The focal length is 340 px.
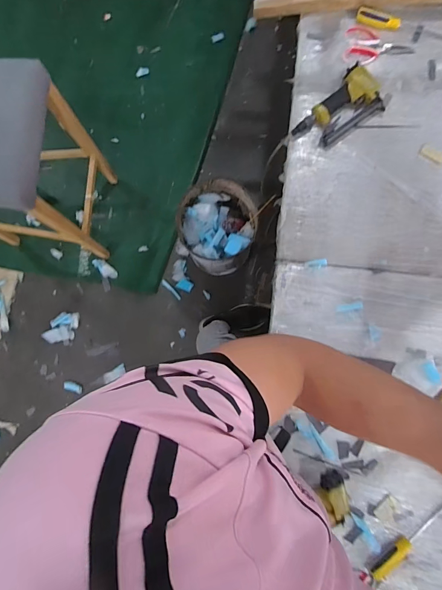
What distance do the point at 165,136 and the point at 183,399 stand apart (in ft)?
5.285

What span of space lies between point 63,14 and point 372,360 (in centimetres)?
209.2

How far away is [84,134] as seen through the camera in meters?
1.226

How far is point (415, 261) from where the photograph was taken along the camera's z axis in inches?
33.42

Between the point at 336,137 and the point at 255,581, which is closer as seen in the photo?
the point at 255,581

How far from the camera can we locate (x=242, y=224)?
4.095 ft

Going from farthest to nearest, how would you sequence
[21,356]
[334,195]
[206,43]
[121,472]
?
1. [206,43]
2. [21,356]
3. [334,195]
4. [121,472]

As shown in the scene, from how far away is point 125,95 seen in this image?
1585 mm

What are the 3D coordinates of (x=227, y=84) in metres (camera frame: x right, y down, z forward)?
(0.031, -0.973, 1.584)

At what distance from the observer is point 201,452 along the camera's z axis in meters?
0.164

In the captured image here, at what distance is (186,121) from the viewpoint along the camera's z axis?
5.194 ft

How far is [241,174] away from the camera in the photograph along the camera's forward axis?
1.519 m

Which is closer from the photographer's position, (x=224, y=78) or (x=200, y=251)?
(x=200, y=251)

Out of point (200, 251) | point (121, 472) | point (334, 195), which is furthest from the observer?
point (200, 251)

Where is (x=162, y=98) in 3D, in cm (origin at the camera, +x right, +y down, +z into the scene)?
(-27.3, -90.7, 157.5)

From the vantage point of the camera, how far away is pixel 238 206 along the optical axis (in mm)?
1324

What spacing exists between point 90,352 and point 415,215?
1.295 meters

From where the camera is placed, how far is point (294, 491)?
22.2 centimetres

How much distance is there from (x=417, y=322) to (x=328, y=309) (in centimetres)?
22.0

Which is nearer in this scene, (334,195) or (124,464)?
(124,464)

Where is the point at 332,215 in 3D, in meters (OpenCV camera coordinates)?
(0.282, -0.200, 0.864)

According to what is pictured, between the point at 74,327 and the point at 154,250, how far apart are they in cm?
48.7

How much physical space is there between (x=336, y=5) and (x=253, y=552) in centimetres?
123.3
